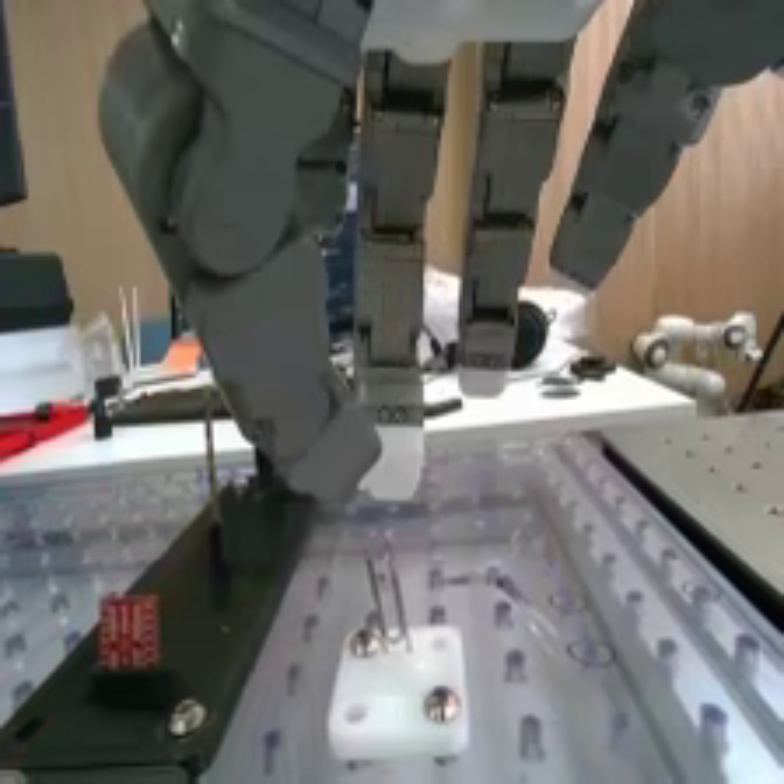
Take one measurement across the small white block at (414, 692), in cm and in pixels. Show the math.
Real size ≈ 3.9 cm
Edges: (335, 696), (465, 691)
Apparent size = √((465 - 335)² + (696 - 691)²) = 130 px
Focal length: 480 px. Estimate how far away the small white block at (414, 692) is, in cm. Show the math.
Distance from the camera = focal length × real size / apparent size = 480 × 3.9 / 130 = 14.4 cm
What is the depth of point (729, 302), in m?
2.538
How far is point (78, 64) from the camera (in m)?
2.594
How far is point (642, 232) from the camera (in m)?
2.407
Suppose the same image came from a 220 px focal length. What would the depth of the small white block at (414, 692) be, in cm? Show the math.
Distance from the camera = focal length × real size / apparent size = 220 × 3.9 / 130 = 6.6 cm
